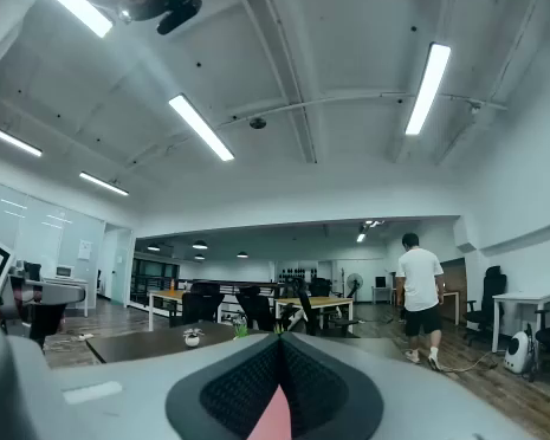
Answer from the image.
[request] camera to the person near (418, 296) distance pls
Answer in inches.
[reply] 61.0 inches
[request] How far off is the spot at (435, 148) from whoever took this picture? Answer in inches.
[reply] 94.9 inches
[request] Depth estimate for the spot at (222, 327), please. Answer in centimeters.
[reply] 100.2 centimeters
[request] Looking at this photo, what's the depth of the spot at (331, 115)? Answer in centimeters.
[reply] 246.7 centimeters
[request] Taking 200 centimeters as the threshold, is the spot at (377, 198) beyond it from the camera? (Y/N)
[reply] Y
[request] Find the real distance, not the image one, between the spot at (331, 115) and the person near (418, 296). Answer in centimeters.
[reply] 269.2 centimeters
